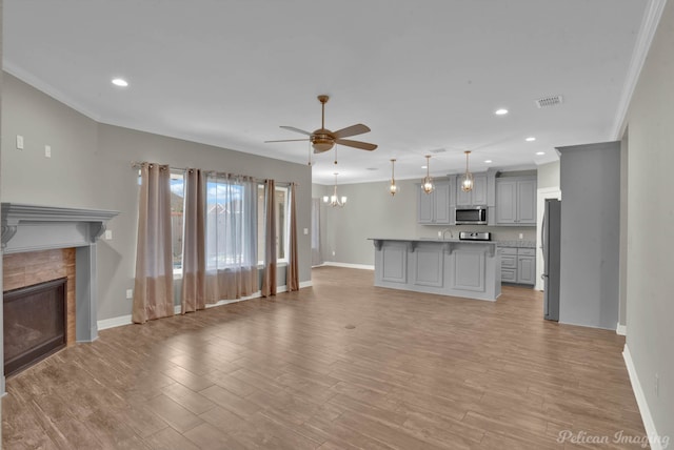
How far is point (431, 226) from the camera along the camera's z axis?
9891mm

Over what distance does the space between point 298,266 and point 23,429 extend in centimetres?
522

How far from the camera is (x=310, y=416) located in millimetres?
2715

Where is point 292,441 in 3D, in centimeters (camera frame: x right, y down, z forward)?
(-30, 144, 244)

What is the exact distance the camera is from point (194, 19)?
8.61ft

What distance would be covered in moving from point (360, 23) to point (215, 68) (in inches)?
58.6

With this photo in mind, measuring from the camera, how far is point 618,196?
461 cm

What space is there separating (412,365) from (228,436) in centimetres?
187

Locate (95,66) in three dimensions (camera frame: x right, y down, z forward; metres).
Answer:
(-2.21, -1.45, 3.35)

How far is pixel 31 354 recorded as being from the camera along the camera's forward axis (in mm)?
3564

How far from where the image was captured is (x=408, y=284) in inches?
292

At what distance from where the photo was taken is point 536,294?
7.11m

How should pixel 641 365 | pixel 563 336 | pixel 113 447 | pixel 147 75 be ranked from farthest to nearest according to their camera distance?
pixel 563 336, pixel 147 75, pixel 641 365, pixel 113 447

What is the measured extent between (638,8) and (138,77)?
411 cm

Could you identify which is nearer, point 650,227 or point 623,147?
point 650,227

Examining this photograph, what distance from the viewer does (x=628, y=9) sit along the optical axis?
2.47 meters

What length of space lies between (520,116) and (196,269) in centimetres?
506

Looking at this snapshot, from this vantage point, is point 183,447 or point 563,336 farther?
point 563,336

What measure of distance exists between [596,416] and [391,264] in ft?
16.5

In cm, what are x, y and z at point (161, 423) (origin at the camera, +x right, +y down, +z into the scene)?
(-126, 142, 263)

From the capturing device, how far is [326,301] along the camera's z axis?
21.1 ft

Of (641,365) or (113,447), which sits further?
(641,365)

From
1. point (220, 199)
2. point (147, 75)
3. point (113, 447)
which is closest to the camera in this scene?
point (113, 447)
